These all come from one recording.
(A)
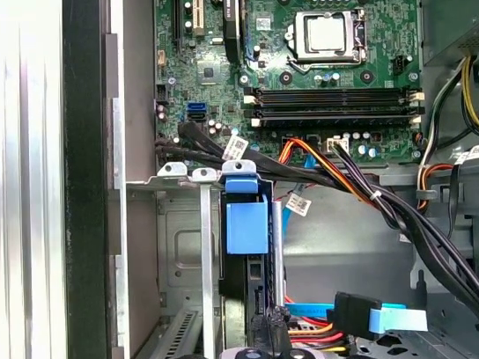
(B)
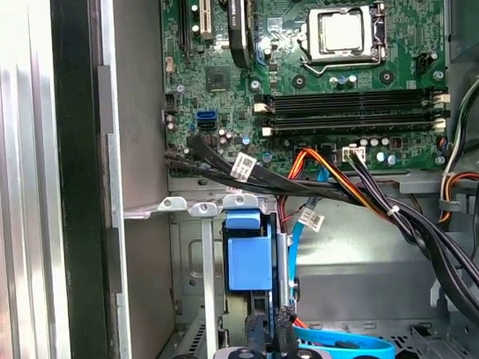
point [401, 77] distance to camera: 0.299 m
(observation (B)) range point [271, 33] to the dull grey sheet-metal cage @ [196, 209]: 0.204 m
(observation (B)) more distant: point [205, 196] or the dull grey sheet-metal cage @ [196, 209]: point [205, 196]
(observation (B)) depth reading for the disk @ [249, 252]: 0.171 m
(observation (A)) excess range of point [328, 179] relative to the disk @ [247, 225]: 0.088 m
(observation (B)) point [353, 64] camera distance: 0.301 m
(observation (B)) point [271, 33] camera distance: 0.309 m
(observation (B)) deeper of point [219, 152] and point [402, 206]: point [219, 152]
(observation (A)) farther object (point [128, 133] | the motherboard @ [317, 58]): the motherboard @ [317, 58]
